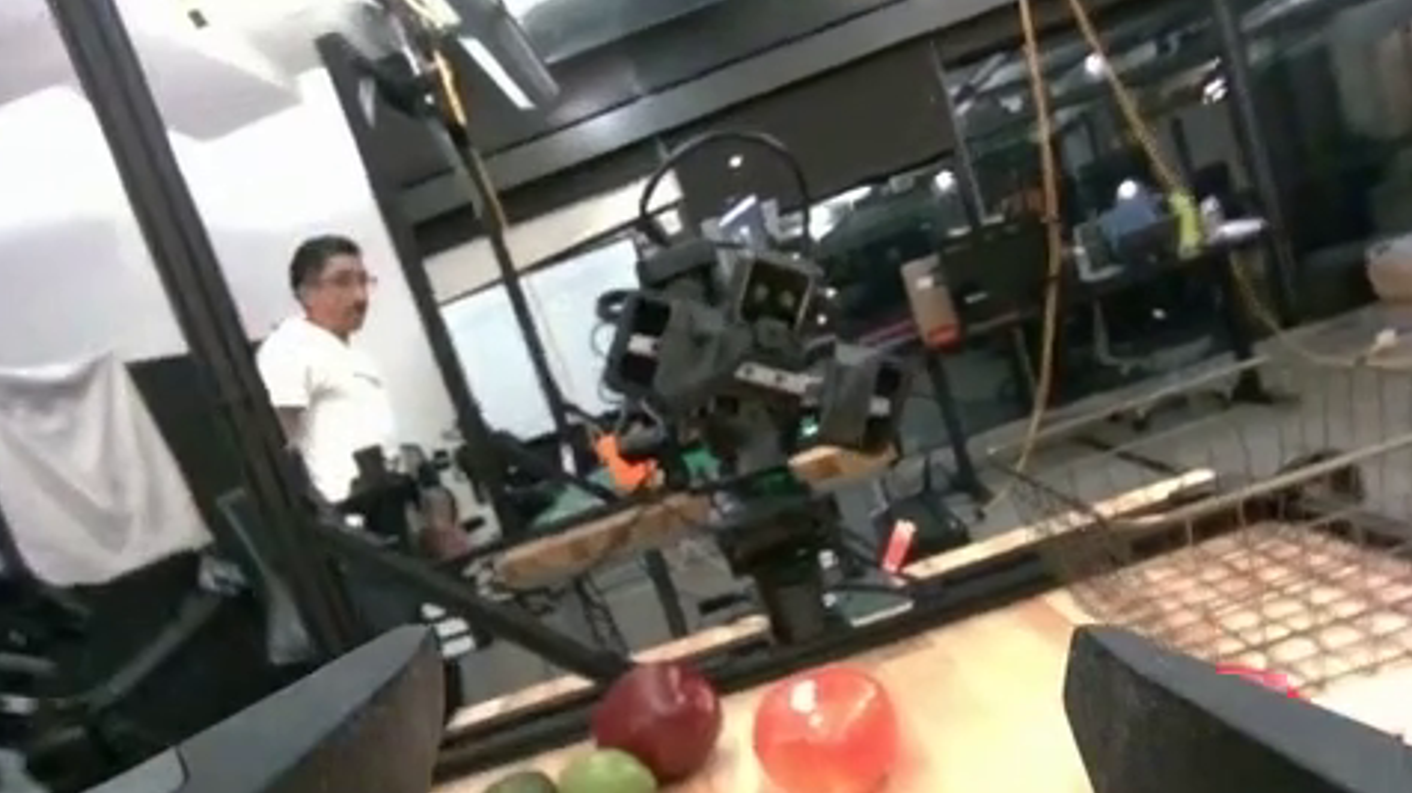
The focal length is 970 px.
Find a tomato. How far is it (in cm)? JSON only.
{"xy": [827, 717], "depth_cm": 52.6}
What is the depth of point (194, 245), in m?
0.72
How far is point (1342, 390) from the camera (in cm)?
352.0
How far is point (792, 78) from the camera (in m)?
4.32
